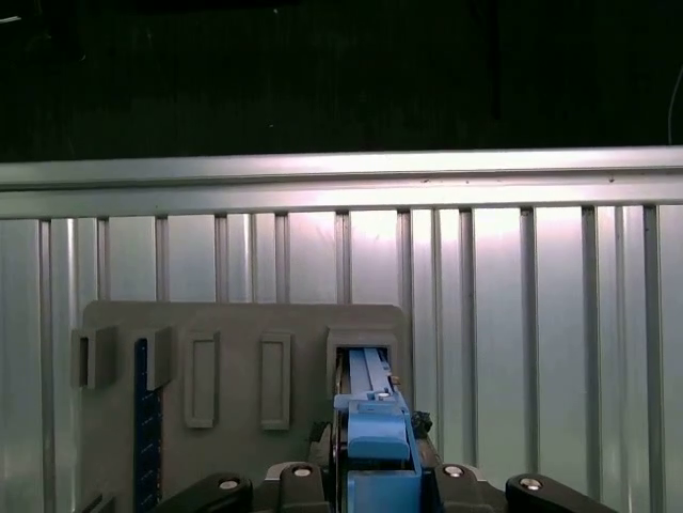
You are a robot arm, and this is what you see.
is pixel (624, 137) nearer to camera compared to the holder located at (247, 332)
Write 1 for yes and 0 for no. 0
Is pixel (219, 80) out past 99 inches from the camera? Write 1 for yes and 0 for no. 0
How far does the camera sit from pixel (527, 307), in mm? 272 millimeters
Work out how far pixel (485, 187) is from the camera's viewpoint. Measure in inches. 11 inches
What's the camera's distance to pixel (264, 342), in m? 0.26 meters
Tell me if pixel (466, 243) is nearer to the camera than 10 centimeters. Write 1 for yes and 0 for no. 0
